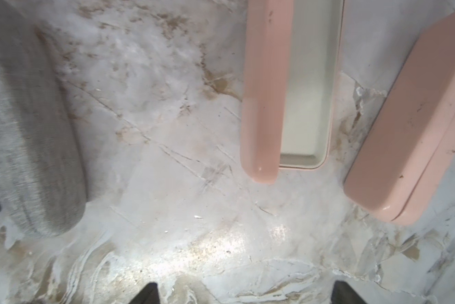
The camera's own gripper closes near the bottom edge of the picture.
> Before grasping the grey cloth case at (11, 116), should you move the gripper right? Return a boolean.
False
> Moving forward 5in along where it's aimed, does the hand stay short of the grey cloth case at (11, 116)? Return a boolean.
False
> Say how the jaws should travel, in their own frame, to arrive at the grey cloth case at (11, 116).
Left 5.9in / up 1.9in / forward 3.1in
